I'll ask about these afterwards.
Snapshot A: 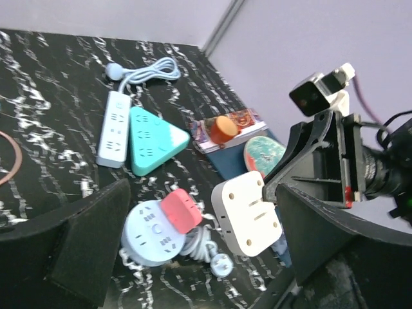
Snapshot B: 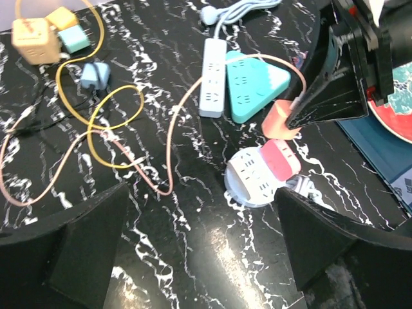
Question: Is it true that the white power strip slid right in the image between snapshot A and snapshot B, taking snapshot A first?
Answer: yes

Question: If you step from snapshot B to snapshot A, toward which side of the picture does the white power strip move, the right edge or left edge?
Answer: left edge

